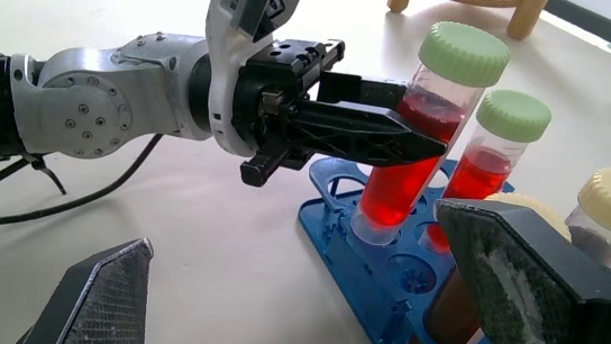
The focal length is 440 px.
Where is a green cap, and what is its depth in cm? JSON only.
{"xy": [461, 53], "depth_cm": 17.9}
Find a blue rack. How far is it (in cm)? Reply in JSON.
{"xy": [389, 283], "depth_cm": 24.1}
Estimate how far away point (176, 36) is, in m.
0.249
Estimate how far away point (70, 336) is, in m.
0.065
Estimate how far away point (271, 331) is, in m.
0.257
